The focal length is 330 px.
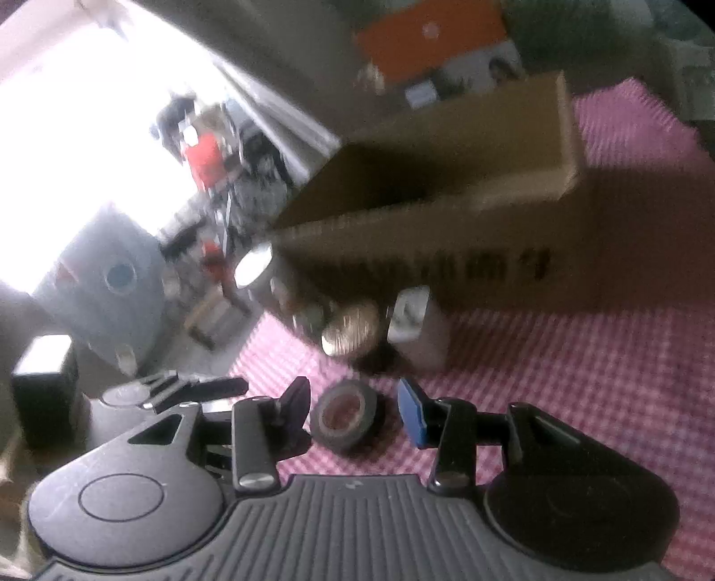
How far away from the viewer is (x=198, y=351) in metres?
1.639

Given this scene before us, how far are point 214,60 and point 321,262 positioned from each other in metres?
1.195

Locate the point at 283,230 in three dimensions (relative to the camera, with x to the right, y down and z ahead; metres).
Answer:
(-0.078, -0.081, 0.351)

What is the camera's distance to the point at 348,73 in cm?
119.4

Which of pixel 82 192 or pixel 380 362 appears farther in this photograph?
pixel 82 192

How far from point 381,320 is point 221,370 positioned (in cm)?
130.3

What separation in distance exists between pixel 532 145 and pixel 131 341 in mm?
2149

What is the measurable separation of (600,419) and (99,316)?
217.8 centimetres

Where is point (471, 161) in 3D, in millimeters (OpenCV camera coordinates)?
(138, -171, 353)

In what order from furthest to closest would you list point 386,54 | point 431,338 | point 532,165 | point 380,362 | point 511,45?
point 386,54, point 511,45, point 532,165, point 380,362, point 431,338

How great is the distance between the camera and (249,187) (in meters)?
1.551

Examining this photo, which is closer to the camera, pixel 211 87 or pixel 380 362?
pixel 380 362

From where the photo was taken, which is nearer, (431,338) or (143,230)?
(431,338)

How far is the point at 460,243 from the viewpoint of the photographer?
197 mm

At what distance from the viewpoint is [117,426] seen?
0.539ft

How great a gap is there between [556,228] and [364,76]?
992 mm

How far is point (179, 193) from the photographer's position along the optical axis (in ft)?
6.477

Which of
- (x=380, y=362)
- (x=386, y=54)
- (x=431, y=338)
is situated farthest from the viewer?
(x=386, y=54)

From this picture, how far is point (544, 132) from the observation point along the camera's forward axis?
27.2 cm

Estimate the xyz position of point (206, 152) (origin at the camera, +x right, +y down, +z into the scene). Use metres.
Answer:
(-0.842, -0.863, 1.618)

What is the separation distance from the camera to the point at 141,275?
176.5 cm

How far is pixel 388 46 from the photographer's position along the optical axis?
0.752 meters

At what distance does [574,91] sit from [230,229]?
5.713 feet
